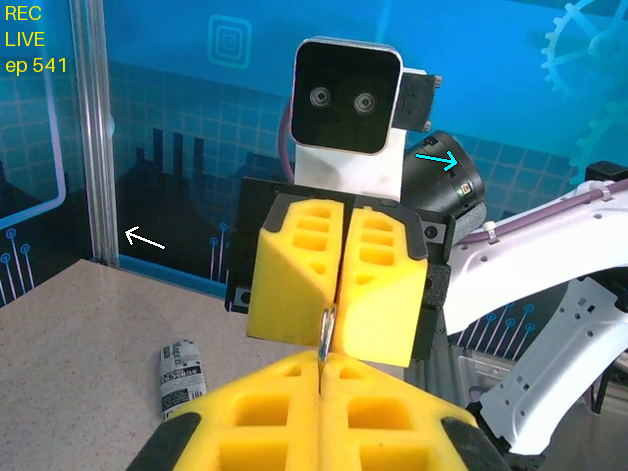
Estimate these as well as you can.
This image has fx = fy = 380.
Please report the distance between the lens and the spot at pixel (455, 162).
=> Close to 23.8 cm.
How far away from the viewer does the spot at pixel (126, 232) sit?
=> About 84.8 cm.
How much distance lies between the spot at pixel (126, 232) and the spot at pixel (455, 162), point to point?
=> Approximately 79.5 cm.
